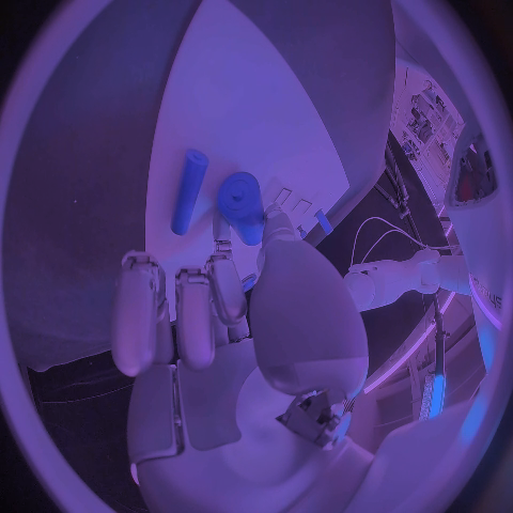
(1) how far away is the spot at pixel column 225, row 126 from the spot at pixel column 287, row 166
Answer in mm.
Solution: Just about 77 mm.
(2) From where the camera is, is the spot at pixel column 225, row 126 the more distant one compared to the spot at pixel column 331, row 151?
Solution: No.
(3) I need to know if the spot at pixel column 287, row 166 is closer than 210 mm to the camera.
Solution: Yes.
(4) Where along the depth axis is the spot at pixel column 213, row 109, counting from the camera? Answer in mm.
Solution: 62 mm from the camera.
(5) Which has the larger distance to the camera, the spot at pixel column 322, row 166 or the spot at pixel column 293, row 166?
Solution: Looks like the spot at pixel column 322, row 166.
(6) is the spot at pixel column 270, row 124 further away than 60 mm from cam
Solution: Yes.
